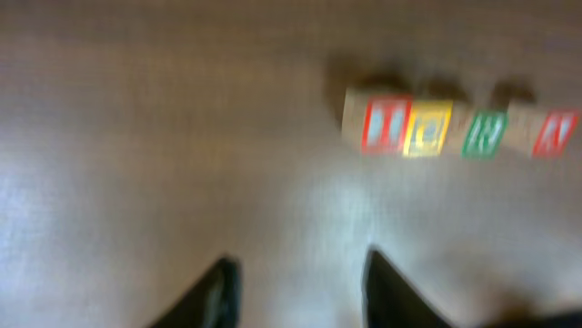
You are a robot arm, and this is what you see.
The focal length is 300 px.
depth at the spot at (517, 275) - 35.6 centimeters
depth to the yellow block located at (427, 129) - 19.1 centimeters
the spot at (363, 48) range from camera - 18.3 centimeters
nearer to lens (the spot at (174, 282) / the spot at (79, 239)) - the spot at (79, 239)
real distance the yellow block located at (427, 129) to the spot at (79, 239) - 24.5 centimeters
the spot at (38, 124) / the spot at (214, 221) distance - 11.9 centimeters
measured depth of the spot at (214, 221) - 21.8 centimeters
